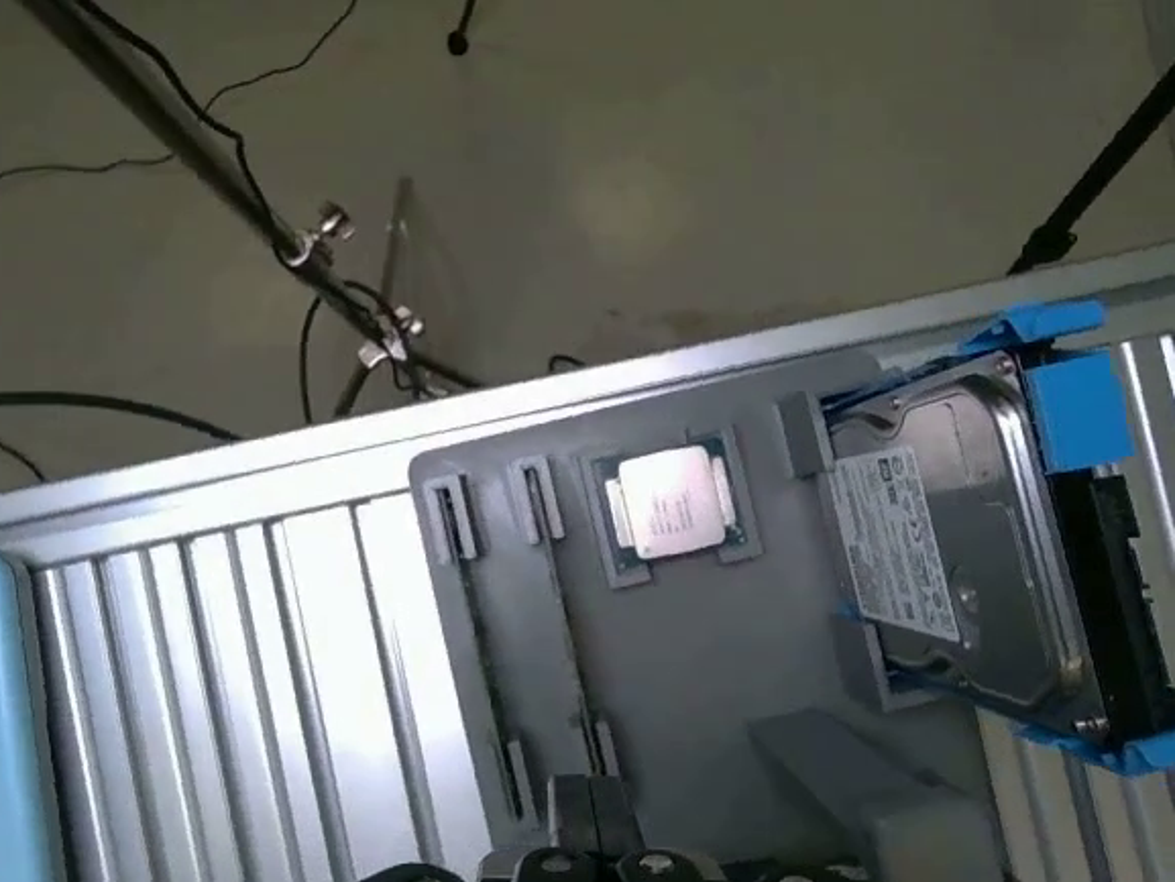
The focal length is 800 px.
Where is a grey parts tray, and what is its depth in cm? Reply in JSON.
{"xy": [601, 660], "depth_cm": 34.1}
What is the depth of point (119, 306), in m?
1.25
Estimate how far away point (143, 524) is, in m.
0.36
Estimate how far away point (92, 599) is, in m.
0.36
